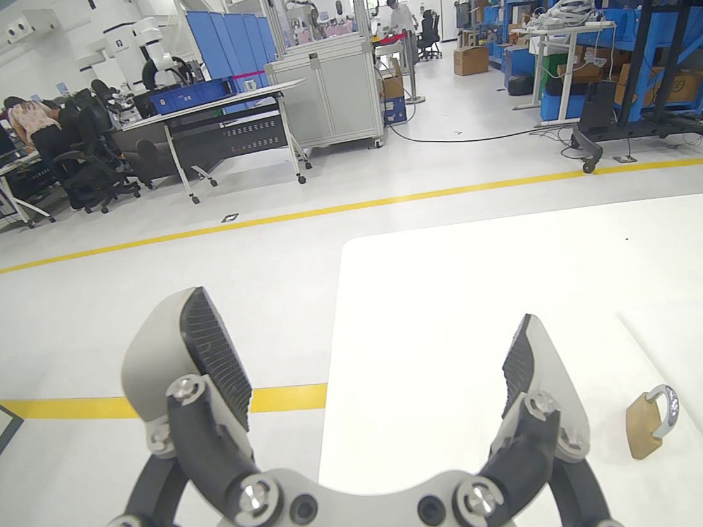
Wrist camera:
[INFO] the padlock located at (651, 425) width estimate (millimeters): 35
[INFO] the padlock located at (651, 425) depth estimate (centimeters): 22.3
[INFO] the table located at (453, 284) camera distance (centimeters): 41.2
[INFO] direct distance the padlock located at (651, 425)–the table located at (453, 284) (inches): 9.8
